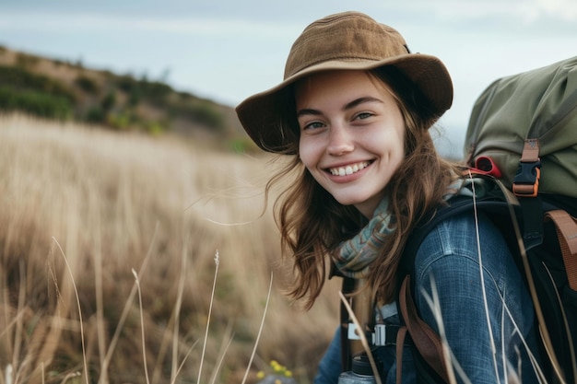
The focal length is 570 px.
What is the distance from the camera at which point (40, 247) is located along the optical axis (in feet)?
12.0

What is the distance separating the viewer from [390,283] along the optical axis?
5.96 feet

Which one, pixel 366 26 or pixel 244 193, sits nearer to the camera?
pixel 366 26

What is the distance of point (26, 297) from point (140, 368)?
781 mm

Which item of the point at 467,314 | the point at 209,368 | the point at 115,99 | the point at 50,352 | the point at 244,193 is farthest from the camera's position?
the point at 115,99

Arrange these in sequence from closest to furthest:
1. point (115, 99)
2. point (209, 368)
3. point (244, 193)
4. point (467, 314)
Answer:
point (467, 314)
point (209, 368)
point (244, 193)
point (115, 99)

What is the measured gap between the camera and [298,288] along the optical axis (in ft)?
8.01

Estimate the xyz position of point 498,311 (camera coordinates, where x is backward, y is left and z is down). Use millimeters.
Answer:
(-1626, -602, 344)

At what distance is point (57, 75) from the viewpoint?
2450 centimetres

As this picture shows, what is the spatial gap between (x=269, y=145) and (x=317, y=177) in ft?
1.20

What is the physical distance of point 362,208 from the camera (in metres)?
2.17

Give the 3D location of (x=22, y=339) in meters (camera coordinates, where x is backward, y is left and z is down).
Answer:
(-2.92, 1.37, 0.76)

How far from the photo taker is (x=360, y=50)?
6.19 ft

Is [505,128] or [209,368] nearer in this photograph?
[505,128]

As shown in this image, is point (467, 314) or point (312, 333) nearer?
point (467, 314)

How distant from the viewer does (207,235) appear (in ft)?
16.1

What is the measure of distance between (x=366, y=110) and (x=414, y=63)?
230 millimetres

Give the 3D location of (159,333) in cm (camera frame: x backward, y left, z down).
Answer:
(-369, 84, 93)

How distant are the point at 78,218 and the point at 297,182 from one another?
2.28 metres

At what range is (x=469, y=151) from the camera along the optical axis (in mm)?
2201

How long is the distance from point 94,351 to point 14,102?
16117 millimetres

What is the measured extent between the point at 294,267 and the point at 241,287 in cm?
183

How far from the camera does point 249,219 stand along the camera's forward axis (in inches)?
217
